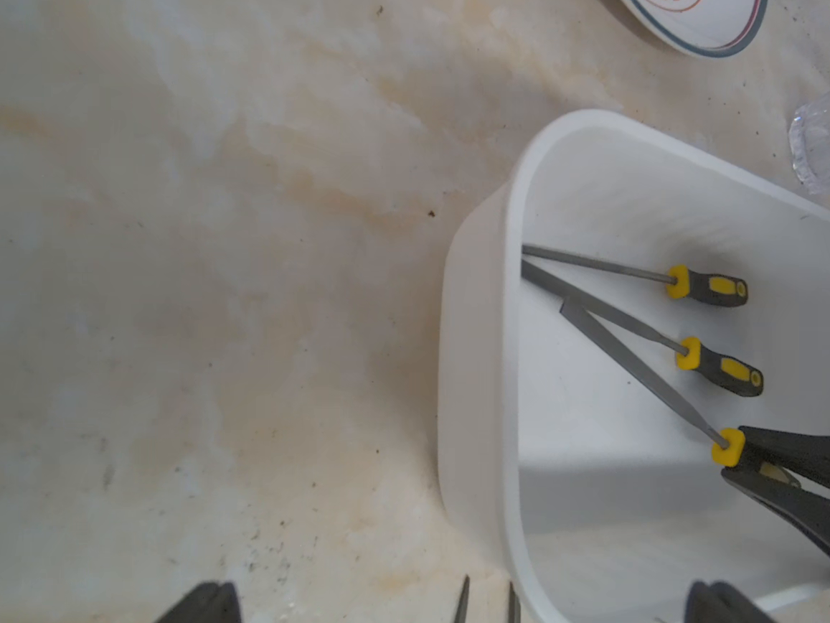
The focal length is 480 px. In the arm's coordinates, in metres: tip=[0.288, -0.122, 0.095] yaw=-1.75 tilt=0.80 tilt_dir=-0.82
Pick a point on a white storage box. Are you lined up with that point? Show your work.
White storage box: pixel (587, 490)
Where the gripper would land if lowered vertically: (313, 501)
Error right in the picture ≈ 0.128 m
Error up in the picture ≈ -0.008 m, after correcting for the viewing angle (in raw pixels, the point is above the landing spot)
Picture right, in the arm's axes = (cos(yaw), sin(yaw)) = (cos(-1.75), sin(-1.75)) = (-0.178, -0.984)
Picture up, in the arm's axes = (-sin(yaw), cos(yaw)) = (0.984, -0.178)
Move = error right × picture right + error up × picture up = 0.128 × (-0.178, -0.984) + (-0.008) × (0.984, -0.178) = (-0.031, -0.125) m
New position = tip + move = (0.288, -0.122) + (-0.031, -0.125) = (0.257, -0.247) m
Distance to move = √((-0.031)² + (-0.125)²) = 0.129 m
Lined up (within 0.02 m)? 0.129 ≥ 0.02, so no
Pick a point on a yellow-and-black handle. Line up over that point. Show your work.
Yellow-and-black handle: pixel (726, 371)
Where the gripper would land if lowered vertically: (313, 501)
Error right in the picture ≈ 0.204 m
Error up in the picture ≈ 0.043 m
Picture right, in the arm's axes = (cos(yaw), sin(yaw)) = (cos(-1.75), sin(-1.75)) = (-0.178, -0.984)
Picture up, in the arm's axes = (-sin(yaw), cos(yaw)) = (0.984, -0.178)
Move = error right × picture right + error up × picture up = 0.204 × (-0.178, -0.984) + 0.043 × (0.984, -0.178) = (0.006, -0.208) m
New position = tip + move = (0.288, -0.122) + (0.006, -0.208) = (0.294, -0.330) m
Distance to move = √(0.006² + (-0.208)²) = 0.208 m
Lined up already (within 0.02 m)? 0.208 ≥ 0.02, so no
